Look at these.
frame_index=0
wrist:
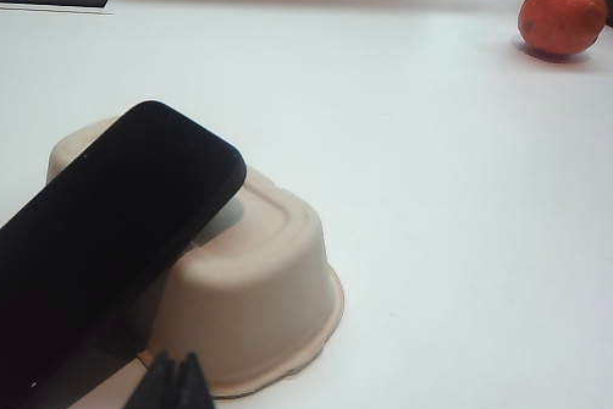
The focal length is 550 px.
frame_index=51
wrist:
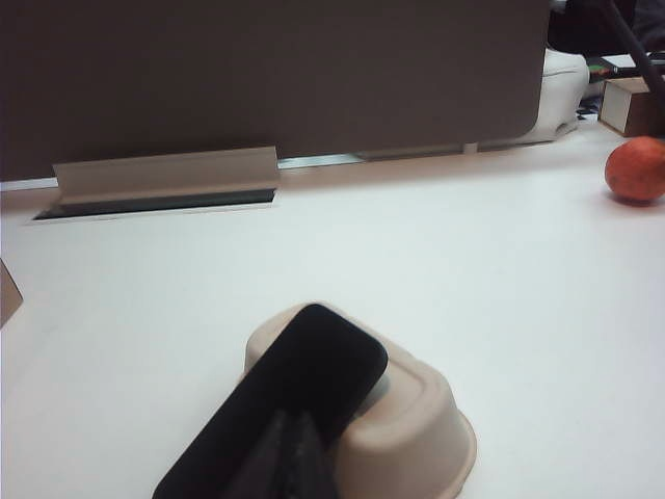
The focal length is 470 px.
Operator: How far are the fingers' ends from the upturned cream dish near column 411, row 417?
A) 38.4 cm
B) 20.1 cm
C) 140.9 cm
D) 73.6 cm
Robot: B
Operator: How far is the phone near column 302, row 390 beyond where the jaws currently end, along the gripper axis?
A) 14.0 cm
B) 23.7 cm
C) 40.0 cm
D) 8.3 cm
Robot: A
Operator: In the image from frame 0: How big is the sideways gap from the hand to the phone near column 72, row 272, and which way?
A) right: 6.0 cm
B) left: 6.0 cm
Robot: B
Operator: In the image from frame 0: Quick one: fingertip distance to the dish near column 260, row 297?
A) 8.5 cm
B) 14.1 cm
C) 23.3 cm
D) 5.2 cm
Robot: B
